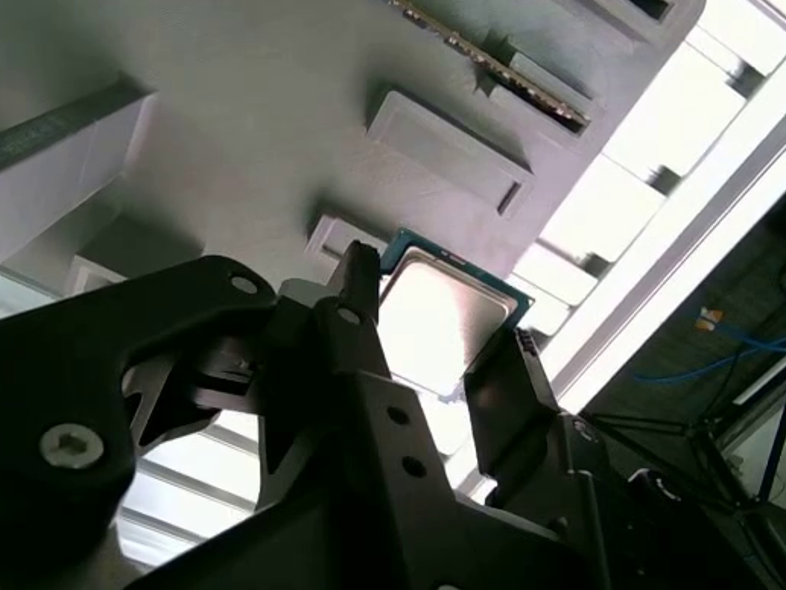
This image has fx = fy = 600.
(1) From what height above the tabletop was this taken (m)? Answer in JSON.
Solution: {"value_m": 0.216}
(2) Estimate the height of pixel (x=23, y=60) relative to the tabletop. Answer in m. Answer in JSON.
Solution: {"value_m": 0.000}
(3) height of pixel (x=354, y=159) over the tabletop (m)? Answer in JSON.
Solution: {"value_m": 0.000}
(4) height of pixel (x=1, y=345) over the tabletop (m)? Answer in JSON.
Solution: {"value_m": 0.153}
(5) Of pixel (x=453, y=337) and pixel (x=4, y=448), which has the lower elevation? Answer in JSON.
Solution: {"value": "pixel (x=453, y=337)"}
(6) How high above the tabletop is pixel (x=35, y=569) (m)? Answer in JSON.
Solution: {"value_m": 0.177}
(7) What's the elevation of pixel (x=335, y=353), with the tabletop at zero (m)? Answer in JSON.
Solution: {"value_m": 0.133}
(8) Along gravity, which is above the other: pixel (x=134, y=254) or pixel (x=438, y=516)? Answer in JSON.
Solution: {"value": "pixel (x=438, y=516)"}
